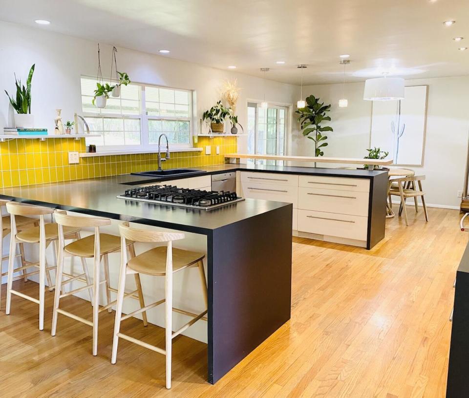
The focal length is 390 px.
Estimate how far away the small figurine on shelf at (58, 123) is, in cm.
386.3
